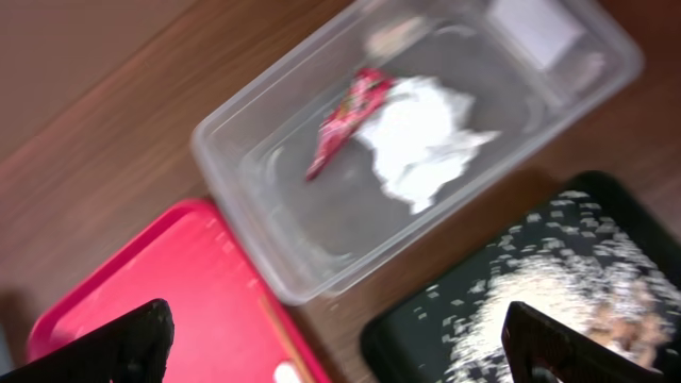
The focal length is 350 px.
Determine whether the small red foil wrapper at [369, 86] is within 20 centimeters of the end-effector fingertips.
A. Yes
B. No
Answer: B. No
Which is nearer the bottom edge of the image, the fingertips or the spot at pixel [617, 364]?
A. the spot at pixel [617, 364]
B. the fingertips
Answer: A. the spot at pixel [617, 364]
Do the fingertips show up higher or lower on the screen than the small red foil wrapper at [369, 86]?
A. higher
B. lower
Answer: B. lower
